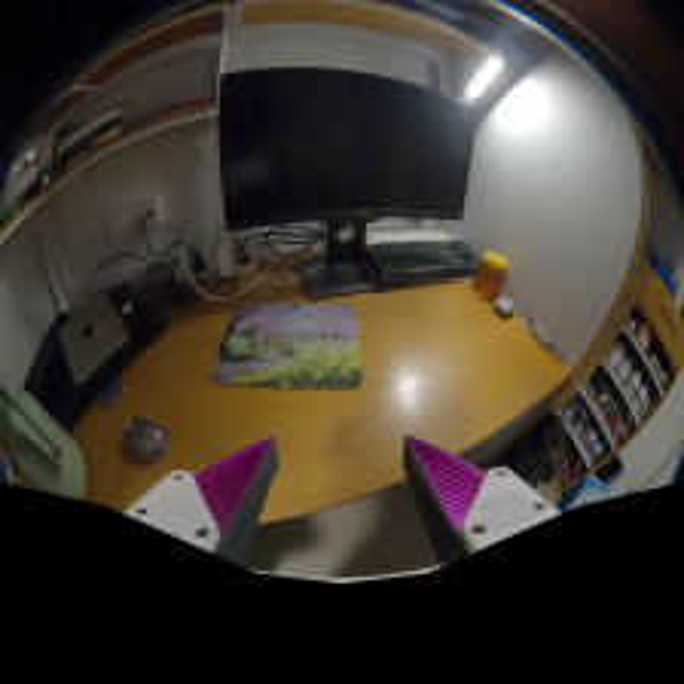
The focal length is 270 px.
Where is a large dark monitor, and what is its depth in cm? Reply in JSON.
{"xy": [343, 141], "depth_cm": 38.5}
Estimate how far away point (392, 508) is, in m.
0.983
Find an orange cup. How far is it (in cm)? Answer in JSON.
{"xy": [493, 276], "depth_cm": 60.7}
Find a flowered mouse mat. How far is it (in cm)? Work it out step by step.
Position in the image: (294, 343)
Edges: (221, 346), (358, 346)
Apparent size = 358 - 221 = 137 px
Real size ~ 26.3 cm
Distance from the camera = focal length * real size / apparent size = 270 * 26.3 / 137 = 51.8 cm
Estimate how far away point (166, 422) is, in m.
0.353
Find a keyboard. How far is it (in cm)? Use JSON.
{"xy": [419, 267], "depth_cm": 63.8}
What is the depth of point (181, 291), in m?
0.567
